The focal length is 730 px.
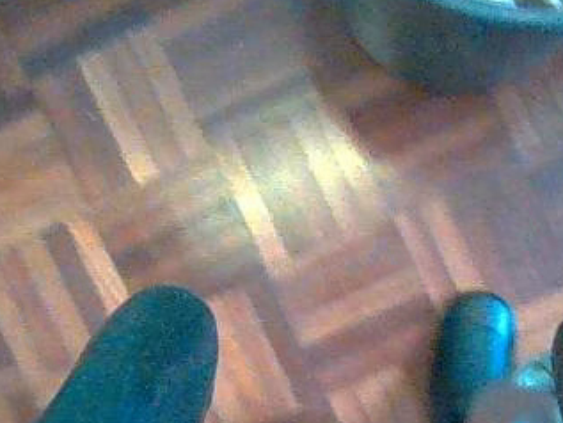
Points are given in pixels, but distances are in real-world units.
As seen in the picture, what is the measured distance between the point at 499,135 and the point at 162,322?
0.584 m

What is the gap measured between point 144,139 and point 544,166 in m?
0.352

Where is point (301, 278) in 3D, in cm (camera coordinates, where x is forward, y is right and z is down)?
(63.6, 1.8, 6.0)

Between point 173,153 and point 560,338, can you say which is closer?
point 560,338

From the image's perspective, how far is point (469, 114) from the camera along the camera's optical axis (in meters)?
0.632

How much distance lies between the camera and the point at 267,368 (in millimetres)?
632

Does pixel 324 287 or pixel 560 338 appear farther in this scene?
pixel 324 287

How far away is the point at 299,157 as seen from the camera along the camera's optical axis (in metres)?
0.645

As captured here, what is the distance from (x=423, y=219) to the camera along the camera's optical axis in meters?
0.629

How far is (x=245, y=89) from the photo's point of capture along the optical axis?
25.76 inches

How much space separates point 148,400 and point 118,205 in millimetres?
602

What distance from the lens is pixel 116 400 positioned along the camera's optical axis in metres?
0.069

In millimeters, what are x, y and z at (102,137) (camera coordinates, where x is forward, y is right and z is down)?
(663, -158, -63)

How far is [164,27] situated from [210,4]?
0.045 metres

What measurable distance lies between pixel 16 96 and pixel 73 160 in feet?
0.250

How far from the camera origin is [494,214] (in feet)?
2.045

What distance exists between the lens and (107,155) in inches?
26.06

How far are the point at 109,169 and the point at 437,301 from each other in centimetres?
31.4

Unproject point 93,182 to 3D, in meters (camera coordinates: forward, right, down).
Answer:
(0.660, -0.166, -0.024)

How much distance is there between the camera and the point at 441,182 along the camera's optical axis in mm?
631

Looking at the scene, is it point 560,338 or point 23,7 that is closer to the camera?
point 560,338
